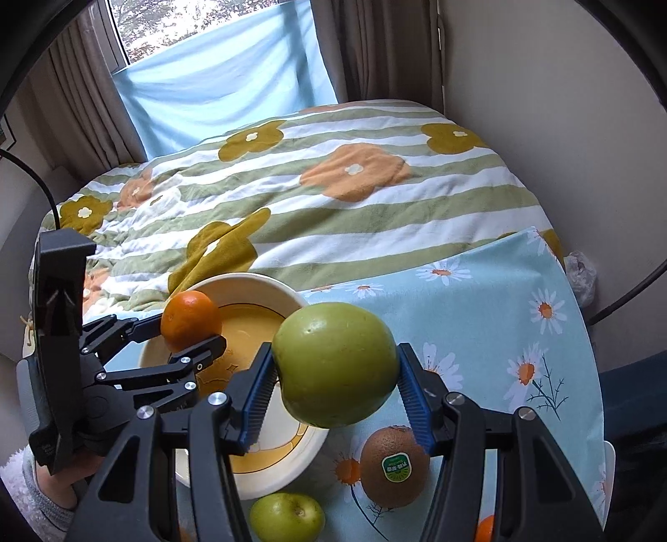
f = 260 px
Would the horizontal pixel coordinate of the centre be smaller than that of the daisy cloth located at <492, 292>? Return JSON.
Answer:
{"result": "yes"}
Placing a thin print of this photo face up on a lightbox and looking down, which side would the daisy cloth located at <492, 292> appear on: right or left? Return JSON.
Answer:
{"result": "right"}
